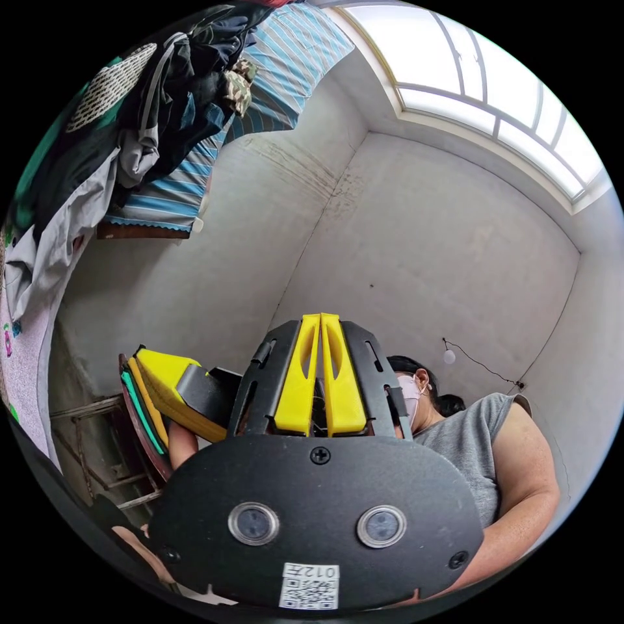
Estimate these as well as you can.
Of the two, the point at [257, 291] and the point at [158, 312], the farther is the point at [257, 291].
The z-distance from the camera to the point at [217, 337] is 227 cm.
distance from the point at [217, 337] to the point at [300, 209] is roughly 198 cm
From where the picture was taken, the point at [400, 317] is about 195 cm away.
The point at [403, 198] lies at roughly 168 cm from the camera.
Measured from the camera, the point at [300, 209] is 201 cm away.
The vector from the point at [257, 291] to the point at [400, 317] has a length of 184 cm.
